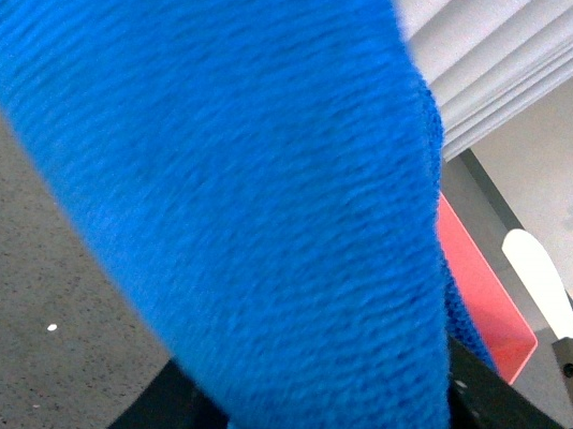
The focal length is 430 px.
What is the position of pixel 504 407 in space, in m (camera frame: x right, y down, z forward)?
(0.034, 0.030, 0.067)

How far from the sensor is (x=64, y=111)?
61 millimetres

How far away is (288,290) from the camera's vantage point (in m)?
0.061

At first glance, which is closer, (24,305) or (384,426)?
(384,426)

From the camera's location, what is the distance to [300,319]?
61 mm

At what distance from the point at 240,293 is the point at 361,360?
0.020 meters

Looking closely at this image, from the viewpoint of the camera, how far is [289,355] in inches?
2.44

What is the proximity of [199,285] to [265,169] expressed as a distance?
0.019 metres

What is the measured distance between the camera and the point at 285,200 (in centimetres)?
6.1

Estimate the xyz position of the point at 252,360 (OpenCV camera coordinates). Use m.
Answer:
(-0.005, 0.022, 0.063)

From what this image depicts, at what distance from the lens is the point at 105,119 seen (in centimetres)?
6.0

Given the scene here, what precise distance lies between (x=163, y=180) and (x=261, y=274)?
0.019 metres

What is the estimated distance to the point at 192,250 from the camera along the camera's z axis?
0.061 meters

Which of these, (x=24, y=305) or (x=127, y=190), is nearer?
(x=127, y=190)

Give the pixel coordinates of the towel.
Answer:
[247,195]

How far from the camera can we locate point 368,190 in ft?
0.202
